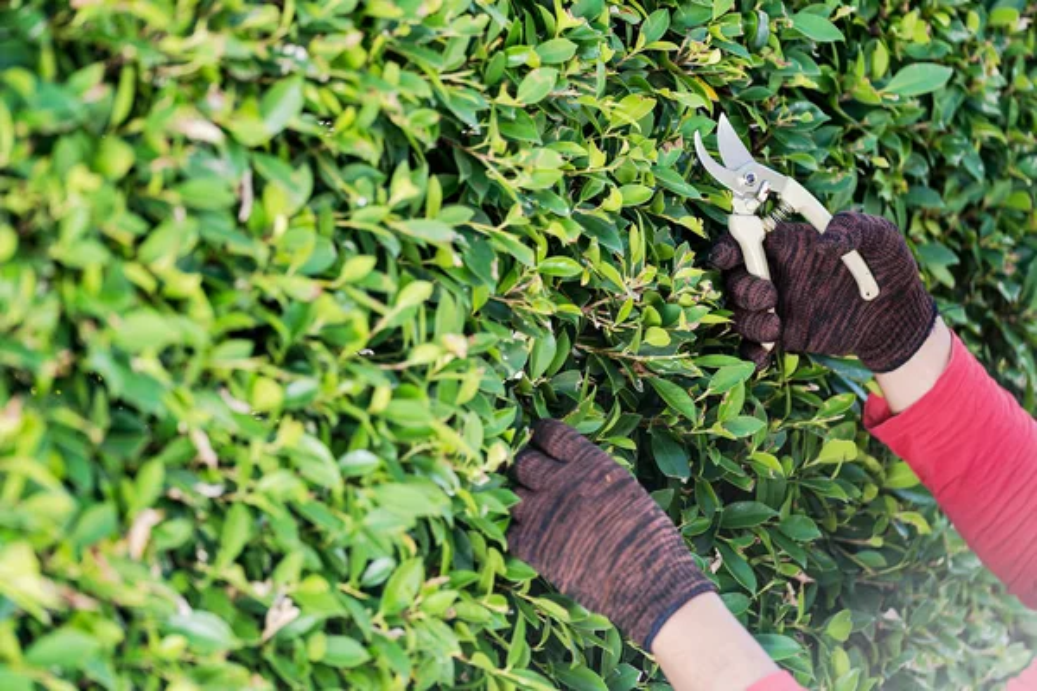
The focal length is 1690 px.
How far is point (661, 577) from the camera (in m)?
1.210
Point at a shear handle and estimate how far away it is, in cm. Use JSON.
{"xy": [821, 227], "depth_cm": 139.3}
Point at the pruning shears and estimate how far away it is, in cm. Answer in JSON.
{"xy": [757, 196], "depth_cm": 136.1}
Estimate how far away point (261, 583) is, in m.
1.041
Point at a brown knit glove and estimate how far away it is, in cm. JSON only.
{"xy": [598, 534], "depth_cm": 120.6}
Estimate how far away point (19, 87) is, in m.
0.939
